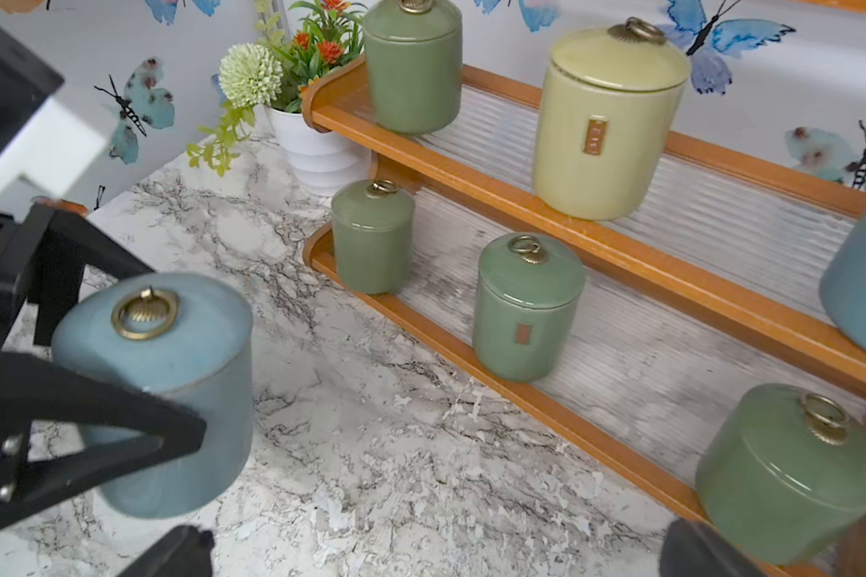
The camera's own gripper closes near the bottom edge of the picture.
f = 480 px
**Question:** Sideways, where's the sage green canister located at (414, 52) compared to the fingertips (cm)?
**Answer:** 1.5 cm left

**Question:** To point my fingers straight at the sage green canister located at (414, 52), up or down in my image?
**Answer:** up

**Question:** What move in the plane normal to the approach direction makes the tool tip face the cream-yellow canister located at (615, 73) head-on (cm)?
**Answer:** 9.5 cm right, 6.5 cm up

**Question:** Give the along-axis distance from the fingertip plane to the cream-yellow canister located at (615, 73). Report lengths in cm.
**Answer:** 21.6 cm

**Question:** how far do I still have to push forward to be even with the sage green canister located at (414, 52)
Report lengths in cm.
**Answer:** 31.0 cm

